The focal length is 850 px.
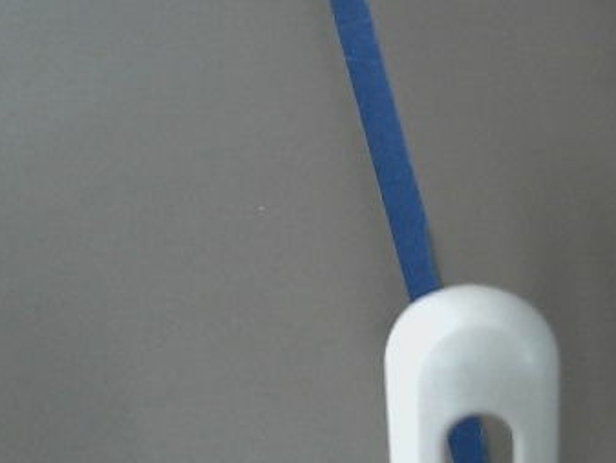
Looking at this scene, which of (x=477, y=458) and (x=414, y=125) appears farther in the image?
(x=414, y=125)

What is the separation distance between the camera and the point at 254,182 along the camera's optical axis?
0.24 metres

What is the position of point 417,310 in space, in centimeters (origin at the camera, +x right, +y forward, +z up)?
(1.8, 13.8, -1.3)

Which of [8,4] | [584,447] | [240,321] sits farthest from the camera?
[8,4]

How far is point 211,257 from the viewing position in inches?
9.18

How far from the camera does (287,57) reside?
24.1 centimetres

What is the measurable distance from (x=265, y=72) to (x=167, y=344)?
0.261 ft

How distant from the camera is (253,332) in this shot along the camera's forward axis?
0.23 m

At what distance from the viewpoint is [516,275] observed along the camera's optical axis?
0.22 metres

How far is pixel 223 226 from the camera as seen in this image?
9.23 inches

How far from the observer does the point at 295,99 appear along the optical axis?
239 millimetres

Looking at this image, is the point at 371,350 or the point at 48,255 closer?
the point at 371,350

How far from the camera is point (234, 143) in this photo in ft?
0.78

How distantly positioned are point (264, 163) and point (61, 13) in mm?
74

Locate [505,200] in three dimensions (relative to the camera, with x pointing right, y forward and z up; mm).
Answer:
(52, 223, 8)

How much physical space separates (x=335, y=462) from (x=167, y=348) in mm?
54

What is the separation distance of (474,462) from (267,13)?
13.5 centimetres

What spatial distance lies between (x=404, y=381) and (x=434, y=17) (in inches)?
5.34

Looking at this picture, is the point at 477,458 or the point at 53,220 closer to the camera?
the point at 477,458

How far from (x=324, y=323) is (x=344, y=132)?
0.05 m

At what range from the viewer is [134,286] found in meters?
0.23

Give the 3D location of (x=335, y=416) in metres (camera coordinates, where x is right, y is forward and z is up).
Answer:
(0.007, 0.219, -0.048)

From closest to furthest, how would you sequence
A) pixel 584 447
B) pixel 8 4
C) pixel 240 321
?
pixel 584 447 < pixel 240 321 < pixel 8 4
